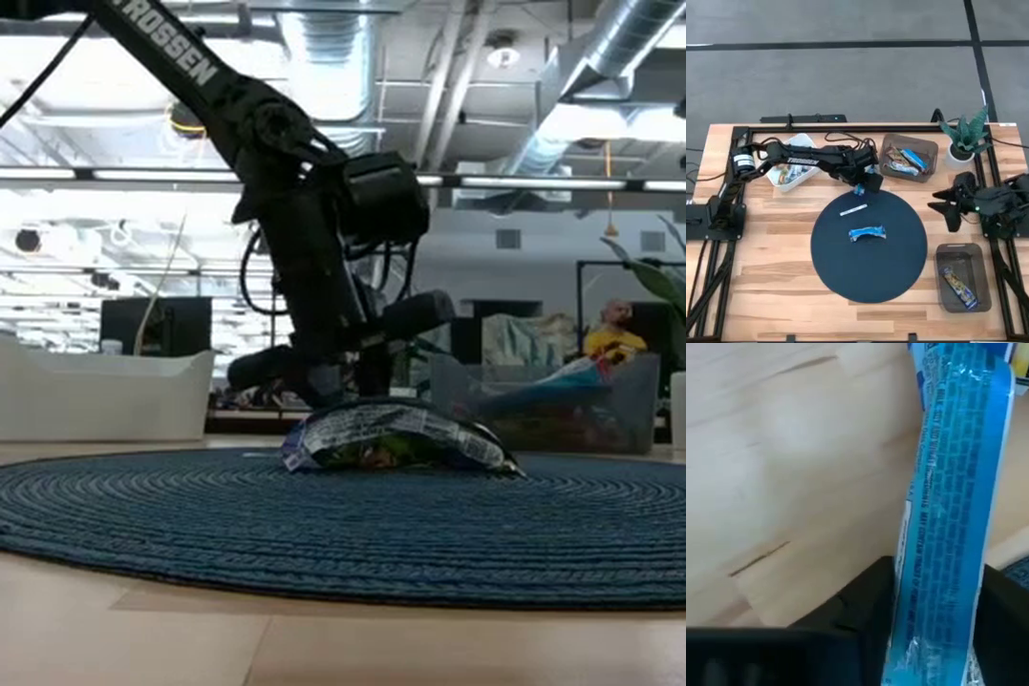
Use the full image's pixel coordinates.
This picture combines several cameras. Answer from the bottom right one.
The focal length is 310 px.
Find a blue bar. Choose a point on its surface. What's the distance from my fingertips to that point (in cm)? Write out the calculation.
Where the fingertips would meet: at (929, 572), depth ≈ 11.0 cm
Blue bar: at (951, 506), depth ≈ 7.9 cm
Ahead = object depth - fingertip depth = 7.9 - 11.0 = -3.1 cm
Right of the fingertips ≈ 0.3 cm
Down from the fingertips ≈ -2.2 cm
Total distance = sqrt(ahead^2 + right^2 + down^2) = sqrt((-3.1)^2 + 0.3^2 + (-2.2)^2) = 3.8 cm
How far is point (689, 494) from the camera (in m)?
0.091
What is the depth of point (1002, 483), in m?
0.117
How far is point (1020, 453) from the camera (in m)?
0.117
